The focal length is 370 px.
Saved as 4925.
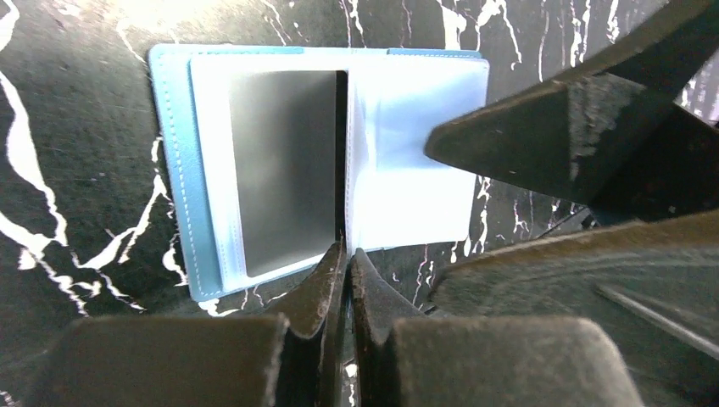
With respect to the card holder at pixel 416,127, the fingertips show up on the left side of the frame.
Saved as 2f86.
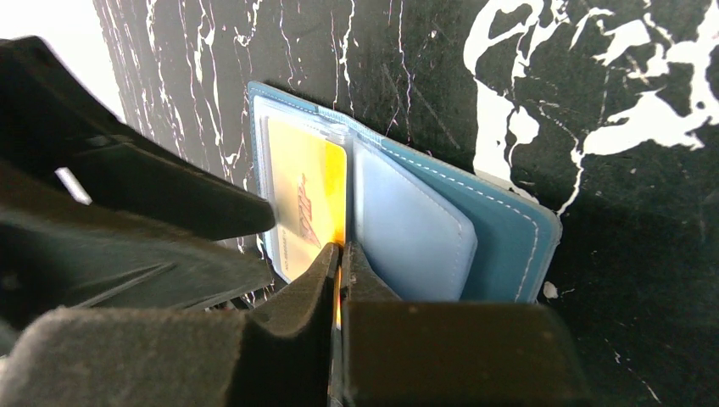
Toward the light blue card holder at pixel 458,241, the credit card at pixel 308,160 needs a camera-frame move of 0.05 m right, 0.03 m down and 0.04 m back.
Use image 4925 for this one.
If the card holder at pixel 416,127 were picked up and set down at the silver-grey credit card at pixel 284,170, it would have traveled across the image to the left.
